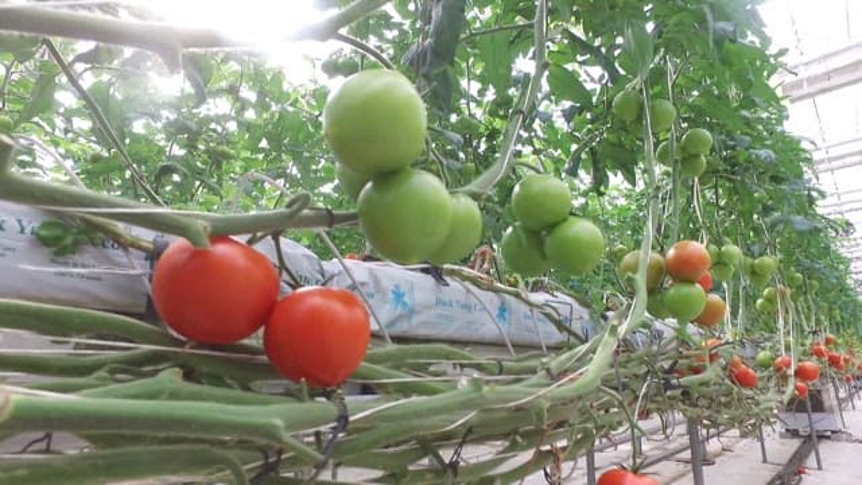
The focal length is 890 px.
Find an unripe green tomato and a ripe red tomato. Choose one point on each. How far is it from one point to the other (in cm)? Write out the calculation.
Unripe green tomato: pixel (461, 231), depth ≈ 64.6 cm
Ripe red tomato: pixel (214, 290), depth ≈ 53.6 cm
Gap in the image plane ≈ 15.7 cm
Depth gap = 64.6 - 53.6 = 11.0 cm
Distance = √(gap in the image plane² + depth gap²) = √(15.7² + 11.0²) = 19.2 cm
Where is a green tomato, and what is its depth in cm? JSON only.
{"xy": [376, 121], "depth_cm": 56.2}
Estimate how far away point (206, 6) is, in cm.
62.6
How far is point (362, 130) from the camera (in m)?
0.562
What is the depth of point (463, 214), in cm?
64.4
